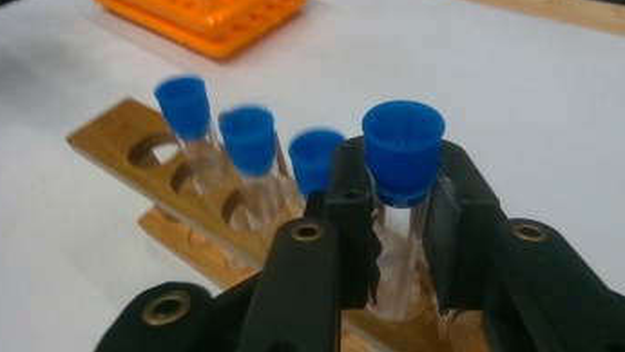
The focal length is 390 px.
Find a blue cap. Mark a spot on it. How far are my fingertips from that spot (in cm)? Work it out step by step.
Where the fingertips would meet: at (387, 180), depth ≈ 11.2 cm
Blue cap: at (403, 126), depth ≈ 8.2 cm
Forward = object depth - fingertip depth = 8.2 - 11.2 = -3.0 cm
Right of the fingertips ≈ 0.1 cm
Down from the fingertips ≈ -1.3 cm
Total distance = √(forward² + right² + down²) = √((-3.0)² + 0.1² + (-1.3)²) = 3.3 cm
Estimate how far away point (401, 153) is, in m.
0.08
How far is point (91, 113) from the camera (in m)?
0.33
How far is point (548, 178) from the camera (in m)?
0.25
